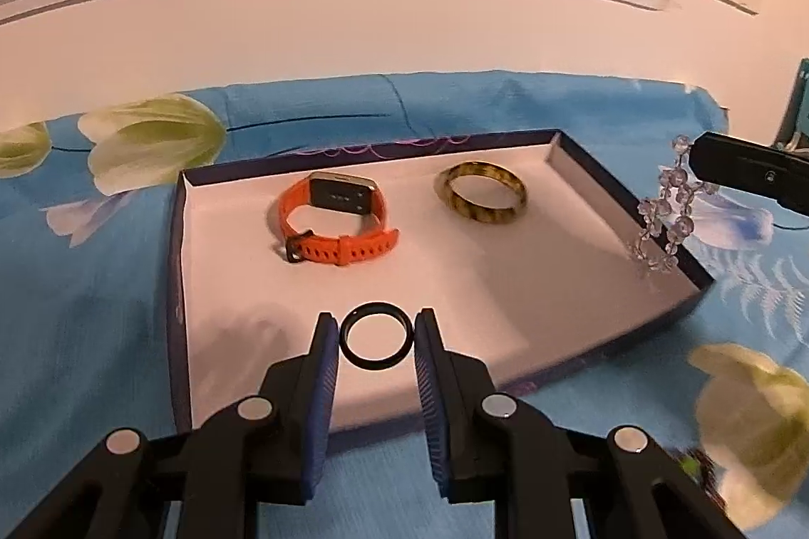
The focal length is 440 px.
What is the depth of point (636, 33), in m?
0.416
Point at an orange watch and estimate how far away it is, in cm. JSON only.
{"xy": [323, 189], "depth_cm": 27.8}
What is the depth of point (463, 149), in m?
0.323
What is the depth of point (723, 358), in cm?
19.7
